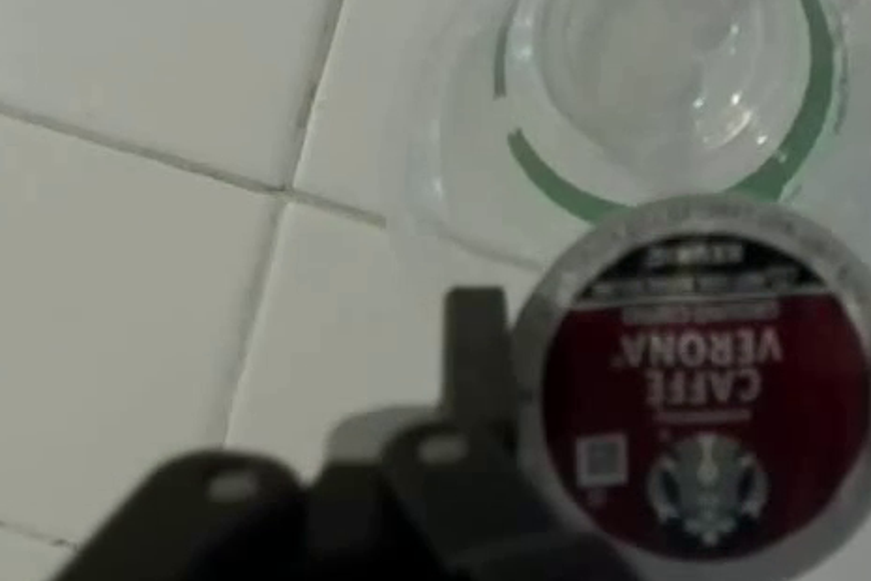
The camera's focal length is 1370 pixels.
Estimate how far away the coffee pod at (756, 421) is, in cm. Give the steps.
Real size: about 5.0 cm
Edges: (555, 260), (868, 510)
Size in the image = sqrt((868 - 555)^2 + (510 - 260)^2) = 401 px
Distance from the camera = focal length * real size / size in the image = 1370 * 5.0 / 401 = 17.1 cm
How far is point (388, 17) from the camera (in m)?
0.319
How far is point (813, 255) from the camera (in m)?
0.171
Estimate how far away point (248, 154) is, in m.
0.331
